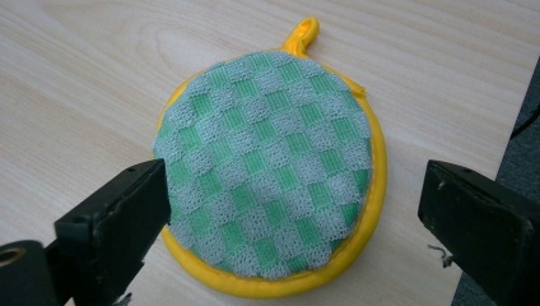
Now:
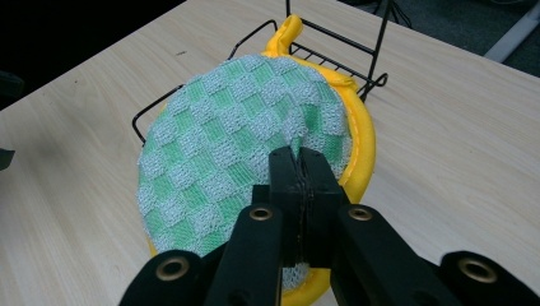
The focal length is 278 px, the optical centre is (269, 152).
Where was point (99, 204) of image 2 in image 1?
out of view
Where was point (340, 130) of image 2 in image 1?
moved
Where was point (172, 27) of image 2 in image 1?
out of view
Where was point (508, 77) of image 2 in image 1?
out of view
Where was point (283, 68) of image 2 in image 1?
moved
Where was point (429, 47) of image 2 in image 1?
out of view
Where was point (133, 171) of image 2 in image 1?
out of view
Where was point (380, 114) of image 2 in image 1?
out of view
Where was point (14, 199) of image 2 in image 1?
out of view
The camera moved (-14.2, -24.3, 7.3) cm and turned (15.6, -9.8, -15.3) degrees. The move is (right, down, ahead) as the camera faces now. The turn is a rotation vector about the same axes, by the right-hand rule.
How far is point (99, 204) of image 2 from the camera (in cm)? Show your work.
In image 1: out of view, so can't triangulate
Depth by eye ≈ 27.5 cm
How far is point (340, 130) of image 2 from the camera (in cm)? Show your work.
In image 1: it moved, so can't triangulate
Depth by eye ≈ 12.3 cm
